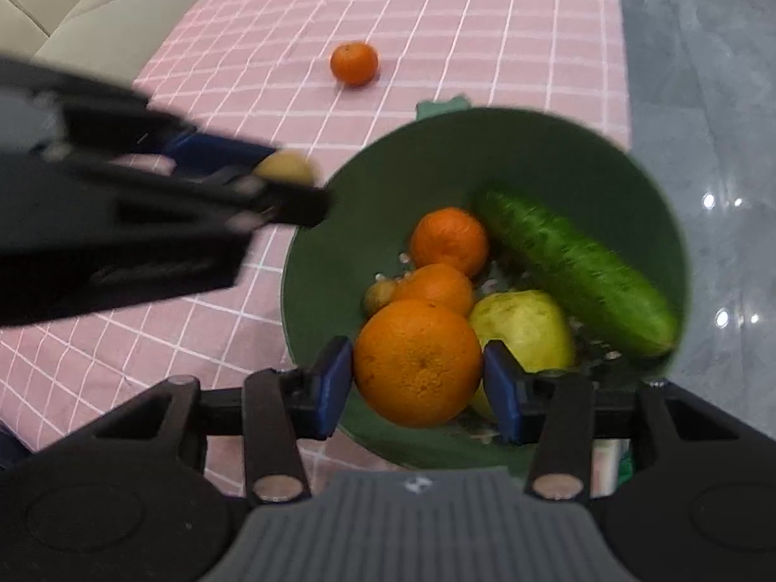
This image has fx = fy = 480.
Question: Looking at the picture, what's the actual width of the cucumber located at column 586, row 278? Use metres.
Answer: It measures about 0.03 m.

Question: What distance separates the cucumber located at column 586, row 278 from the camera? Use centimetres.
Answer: 20 cm.

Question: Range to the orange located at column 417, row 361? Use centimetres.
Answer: 13 cm.

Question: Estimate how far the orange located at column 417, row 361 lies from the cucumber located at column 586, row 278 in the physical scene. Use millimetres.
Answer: 104 mm or so.

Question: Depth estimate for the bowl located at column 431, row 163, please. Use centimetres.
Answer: About 28 cm.

